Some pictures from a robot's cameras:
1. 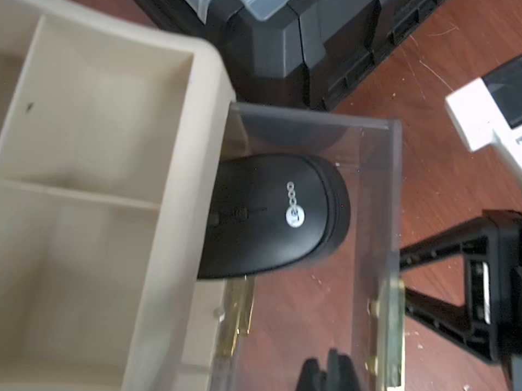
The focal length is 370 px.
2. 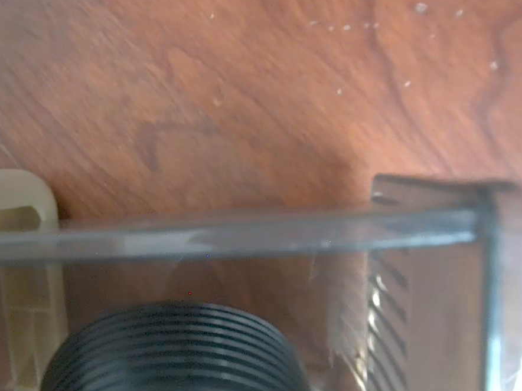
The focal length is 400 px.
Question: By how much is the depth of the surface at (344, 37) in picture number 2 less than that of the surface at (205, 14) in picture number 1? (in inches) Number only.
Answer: 4.3

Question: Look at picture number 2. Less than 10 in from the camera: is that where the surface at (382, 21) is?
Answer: yes

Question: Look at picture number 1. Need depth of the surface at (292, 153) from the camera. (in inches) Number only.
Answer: 7.8

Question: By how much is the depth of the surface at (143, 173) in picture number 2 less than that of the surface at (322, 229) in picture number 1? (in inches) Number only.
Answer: 2.1

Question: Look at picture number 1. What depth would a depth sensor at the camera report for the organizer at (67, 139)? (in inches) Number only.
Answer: 6.0

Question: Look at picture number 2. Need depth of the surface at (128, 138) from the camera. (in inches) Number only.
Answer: 5.2

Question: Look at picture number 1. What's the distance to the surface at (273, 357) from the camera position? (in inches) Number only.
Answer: 14.3

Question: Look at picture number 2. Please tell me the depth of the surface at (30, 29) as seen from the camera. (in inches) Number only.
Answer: 5.3

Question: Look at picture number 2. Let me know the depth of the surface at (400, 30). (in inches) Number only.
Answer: 4.9

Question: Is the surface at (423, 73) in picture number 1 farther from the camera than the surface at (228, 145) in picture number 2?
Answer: yes

